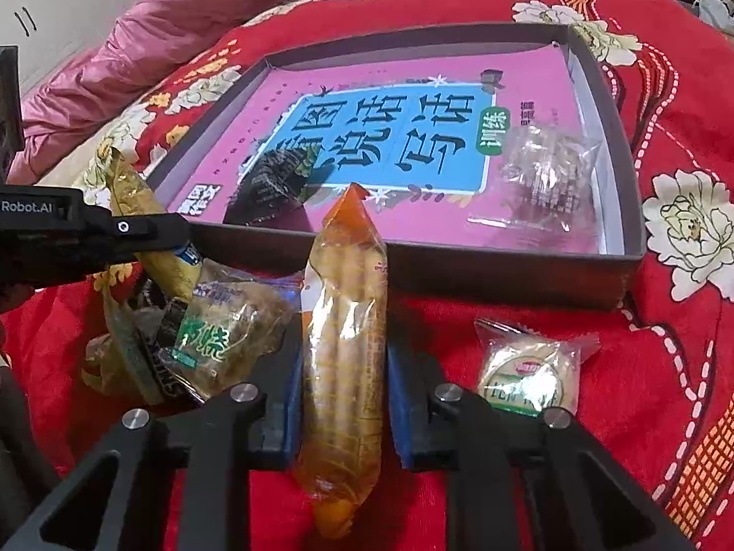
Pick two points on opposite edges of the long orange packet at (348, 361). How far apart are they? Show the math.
Actual span ≈ 2.2 cm
Edge pixels: (304, 359), (384, 363)
Apparent span = √((384 − 304)² + (363 − 359)²) = 80 px
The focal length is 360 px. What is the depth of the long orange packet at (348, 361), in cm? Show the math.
Distance from the camera = focal length × actual span / apparent span = 360 × 2.2 / 80 = 9.9 cm
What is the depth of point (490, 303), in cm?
13.3
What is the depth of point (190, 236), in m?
0.195
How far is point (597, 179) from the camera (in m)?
0.149
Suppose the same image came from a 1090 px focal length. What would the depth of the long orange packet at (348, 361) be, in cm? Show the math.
Distance from the camera = focal length × actual span / apparent span = 1090 × 2.2 / 80 = 30.0 cm
